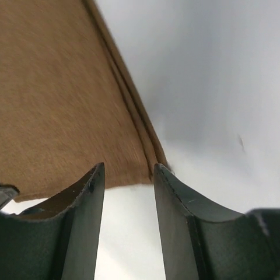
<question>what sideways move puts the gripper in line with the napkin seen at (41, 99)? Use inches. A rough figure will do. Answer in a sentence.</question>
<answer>The horizontal offset in the image from the tool tip to the napkin seen at (41, 99) is 3 inches to the left.</answer>
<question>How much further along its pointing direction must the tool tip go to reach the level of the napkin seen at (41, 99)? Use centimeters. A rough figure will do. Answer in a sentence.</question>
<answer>Projected onto the approach axis, the distance from the fingertips to the napkin seen at (41, 99) comes to 9 centimeters.</answer>
